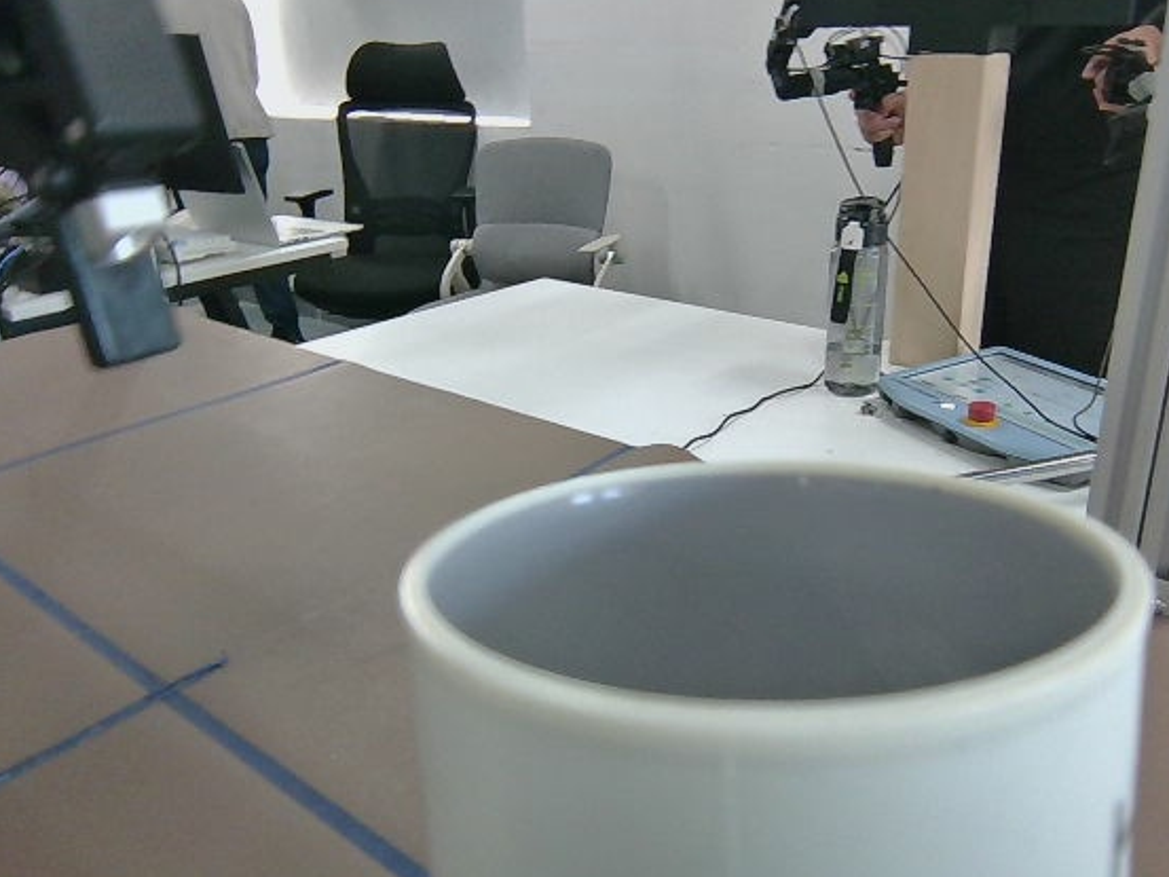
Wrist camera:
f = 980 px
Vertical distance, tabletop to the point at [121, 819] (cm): 0.0
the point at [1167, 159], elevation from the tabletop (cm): 26.2
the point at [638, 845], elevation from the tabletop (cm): 27.2
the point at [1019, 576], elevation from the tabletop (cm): 26.6
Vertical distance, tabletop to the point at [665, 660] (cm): 24.9
